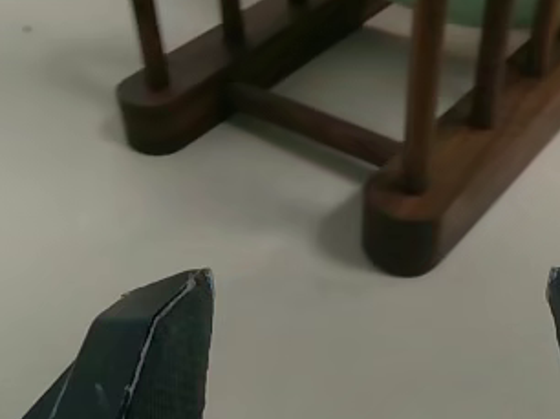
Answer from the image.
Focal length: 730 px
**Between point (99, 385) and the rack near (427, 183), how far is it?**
125 millimetres

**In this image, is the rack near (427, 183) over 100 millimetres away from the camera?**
yes

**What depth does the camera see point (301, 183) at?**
222 millimetres

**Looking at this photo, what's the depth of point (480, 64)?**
196 millimetres

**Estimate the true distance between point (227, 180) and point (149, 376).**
154 millimetres

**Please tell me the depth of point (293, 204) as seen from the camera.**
215 millimetres

